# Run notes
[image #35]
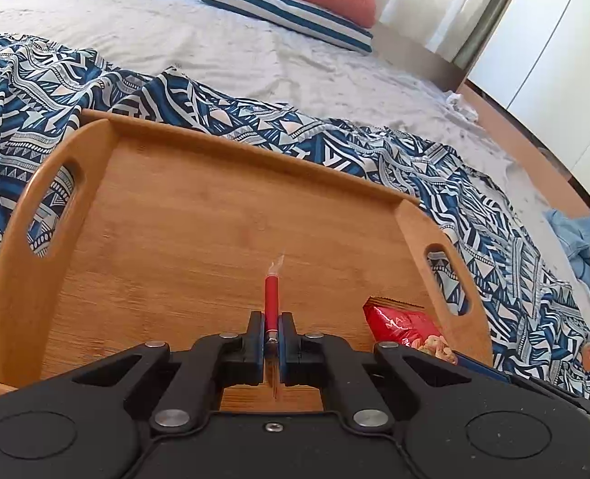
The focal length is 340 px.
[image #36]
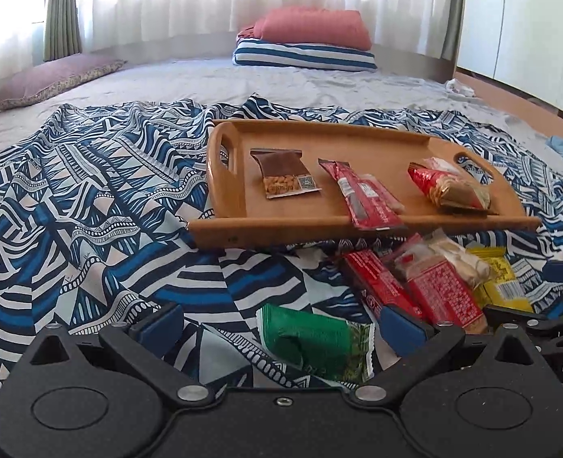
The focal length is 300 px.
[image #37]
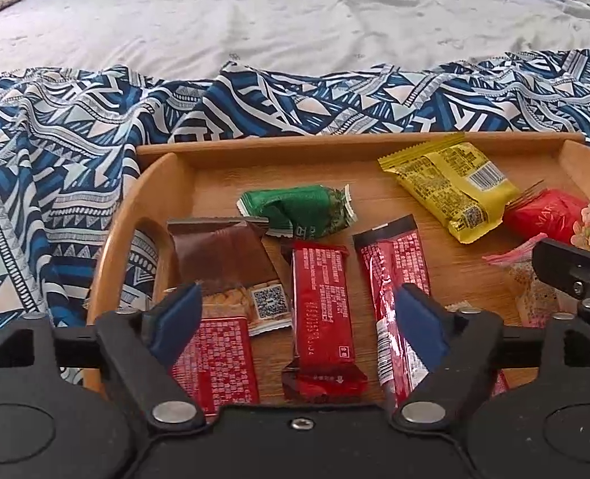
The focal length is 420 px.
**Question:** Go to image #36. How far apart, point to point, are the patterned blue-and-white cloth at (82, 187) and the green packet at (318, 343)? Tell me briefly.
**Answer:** Roughly 28.7cm in a straight line.

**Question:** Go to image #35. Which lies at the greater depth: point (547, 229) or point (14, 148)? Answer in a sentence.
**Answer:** That's point (547, 229).

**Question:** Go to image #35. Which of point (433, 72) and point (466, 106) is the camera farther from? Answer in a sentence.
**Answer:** That's point (433, 72).

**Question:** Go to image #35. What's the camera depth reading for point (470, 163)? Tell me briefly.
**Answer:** Depth: 70.8cm.

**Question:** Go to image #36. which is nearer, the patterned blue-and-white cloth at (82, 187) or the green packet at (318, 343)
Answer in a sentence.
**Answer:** I'd say the green packet.

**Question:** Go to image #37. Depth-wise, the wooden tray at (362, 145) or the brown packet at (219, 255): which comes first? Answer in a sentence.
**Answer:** The brown packet is closest.

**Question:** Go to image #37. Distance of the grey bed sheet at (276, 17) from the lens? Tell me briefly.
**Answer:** About 59.8cm from the camera.

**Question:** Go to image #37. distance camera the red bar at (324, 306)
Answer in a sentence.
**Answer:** I'd estimate 19.2cm.

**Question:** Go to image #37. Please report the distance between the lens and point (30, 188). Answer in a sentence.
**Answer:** The camera is 24.2cm from point (30, 188).

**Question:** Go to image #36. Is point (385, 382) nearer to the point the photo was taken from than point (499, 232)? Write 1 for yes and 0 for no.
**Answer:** 1

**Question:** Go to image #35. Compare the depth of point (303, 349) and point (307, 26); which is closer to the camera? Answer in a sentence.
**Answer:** The closer one is point (303, 349).

